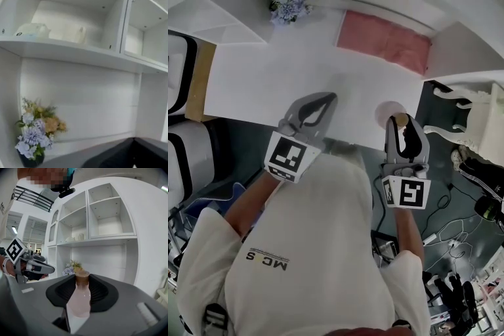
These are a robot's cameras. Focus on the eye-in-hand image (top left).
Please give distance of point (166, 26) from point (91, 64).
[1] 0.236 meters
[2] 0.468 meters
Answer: [2]
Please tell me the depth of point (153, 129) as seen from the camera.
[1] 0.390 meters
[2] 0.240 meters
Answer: [1]
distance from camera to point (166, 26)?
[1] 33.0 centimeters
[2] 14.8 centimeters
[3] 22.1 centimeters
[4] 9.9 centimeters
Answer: [1]
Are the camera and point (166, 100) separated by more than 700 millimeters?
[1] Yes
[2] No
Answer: [2]
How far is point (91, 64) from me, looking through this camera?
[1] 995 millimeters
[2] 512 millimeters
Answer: [2]
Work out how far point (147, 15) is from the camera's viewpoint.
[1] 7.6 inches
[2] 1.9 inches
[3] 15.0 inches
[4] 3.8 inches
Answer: [3]
